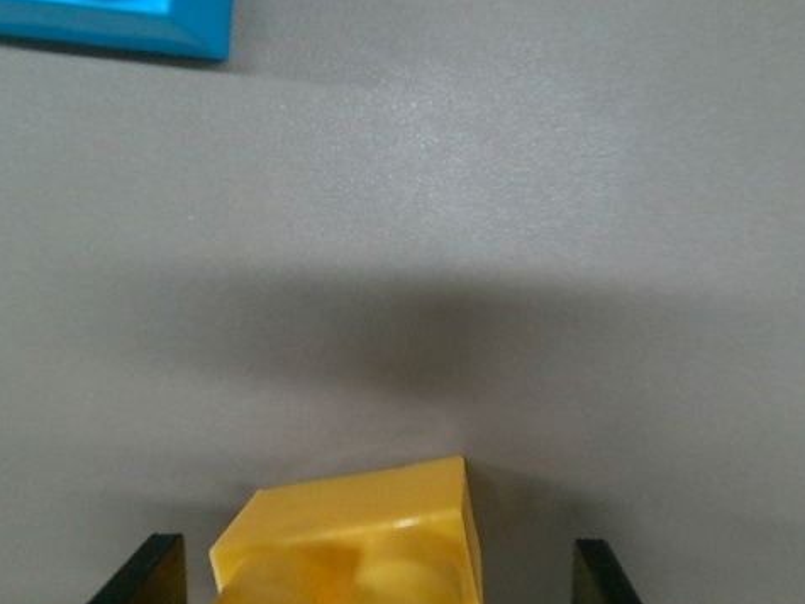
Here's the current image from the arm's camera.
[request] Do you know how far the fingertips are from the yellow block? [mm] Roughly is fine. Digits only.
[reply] 11
